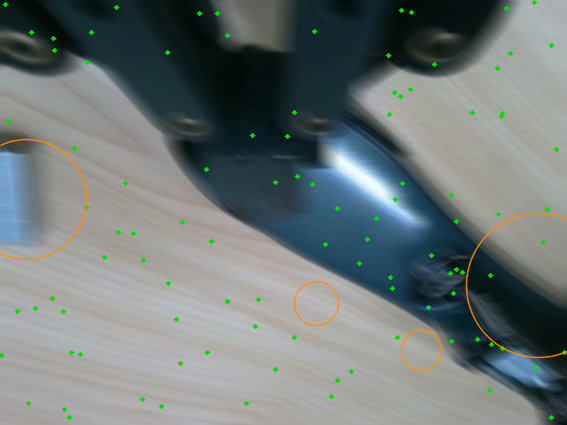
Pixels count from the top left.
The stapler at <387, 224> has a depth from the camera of 5 inches.
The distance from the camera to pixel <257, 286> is 6 inches.
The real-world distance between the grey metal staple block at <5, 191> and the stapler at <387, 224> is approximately 5 inches.
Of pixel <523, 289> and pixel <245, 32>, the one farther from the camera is pixel <523, 289>.
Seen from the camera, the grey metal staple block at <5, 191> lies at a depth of 5 inches.
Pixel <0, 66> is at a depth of 4 inches.
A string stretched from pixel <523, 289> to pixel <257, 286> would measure 4 inches.
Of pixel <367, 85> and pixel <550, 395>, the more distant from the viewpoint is pixel <550, 395>.
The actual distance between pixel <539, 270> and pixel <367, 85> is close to 5 inches.
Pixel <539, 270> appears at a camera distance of 7 inches.
